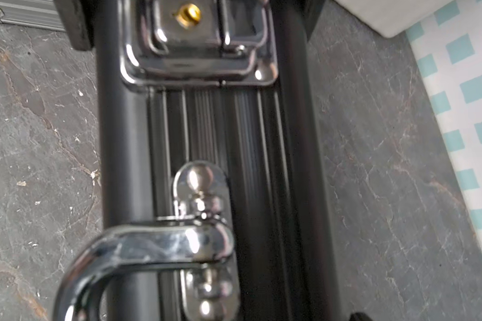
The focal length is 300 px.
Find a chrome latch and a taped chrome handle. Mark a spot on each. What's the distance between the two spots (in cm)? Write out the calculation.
Chrome latch: pixel (195, 25), depth ≈ 7.7 cm
Taped chrome handle: pixel (183, 243), depth ≈ 6.5 cm
Difference across the image ≈ 4.9 cm
Depth difference = 7.7 − 6.5 = 1.2 cm
Straight-line distance = √(difference across the image² + depth difference²) = √(4.9² + 1.2²) = 5.0 cm
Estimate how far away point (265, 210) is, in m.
0.081
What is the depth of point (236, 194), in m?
0.080
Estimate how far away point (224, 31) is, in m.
0.078
